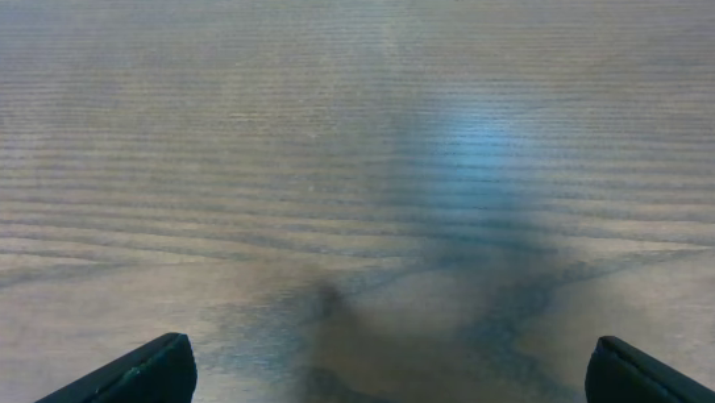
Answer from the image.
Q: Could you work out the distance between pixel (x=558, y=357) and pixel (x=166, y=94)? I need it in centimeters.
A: about 23.3 centimeters
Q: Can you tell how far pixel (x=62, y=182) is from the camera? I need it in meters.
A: about 0.221 meters
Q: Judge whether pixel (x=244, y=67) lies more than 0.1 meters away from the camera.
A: yes
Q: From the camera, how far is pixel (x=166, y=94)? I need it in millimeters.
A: about 241 millimeters
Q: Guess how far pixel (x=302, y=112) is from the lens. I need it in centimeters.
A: about 22.6 centimeters
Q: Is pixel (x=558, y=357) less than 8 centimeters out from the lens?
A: no
